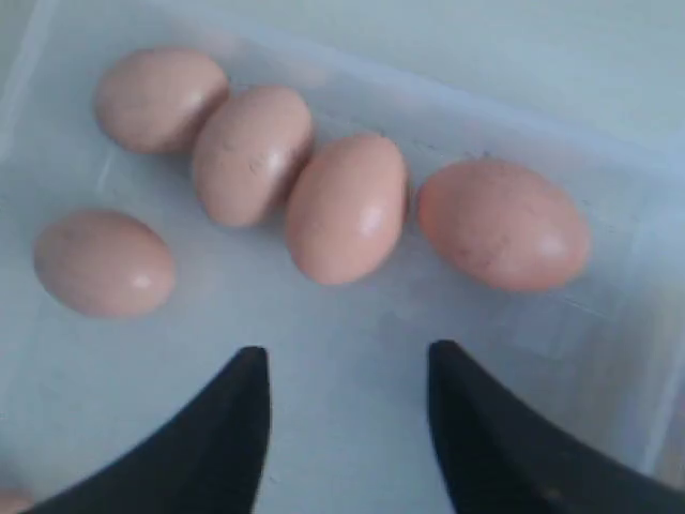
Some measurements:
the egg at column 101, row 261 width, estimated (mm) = 55
